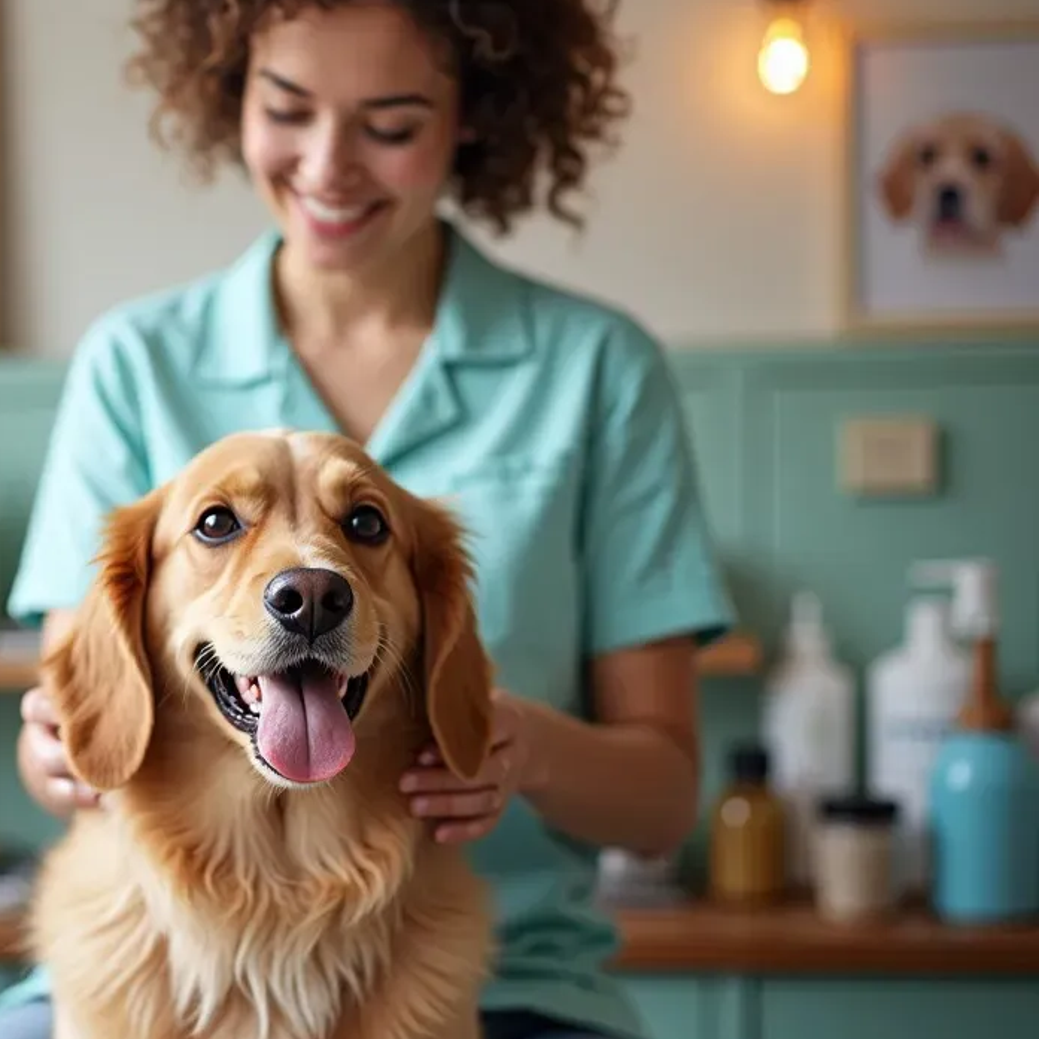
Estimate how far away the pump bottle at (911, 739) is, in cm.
236.1
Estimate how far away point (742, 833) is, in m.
2.344
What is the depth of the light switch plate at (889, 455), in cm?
245.5
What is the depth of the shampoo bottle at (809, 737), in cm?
239.3
